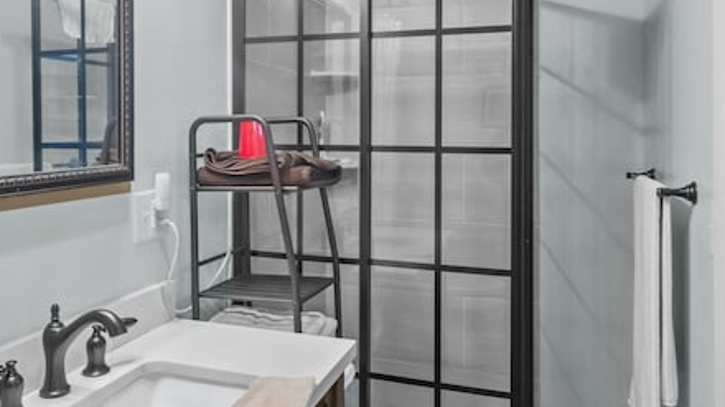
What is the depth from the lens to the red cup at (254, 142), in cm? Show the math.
Edges: (252, 120), (252, 159)
True size across the line of sight ≈ 11.5 cm
Size in the image = 159 - 120 = 39 px
Focal length ≈ 650 px
Distance from the camera = focal length × true size / size in the image = 650 × 11.5 / 39 = 191.7 cm
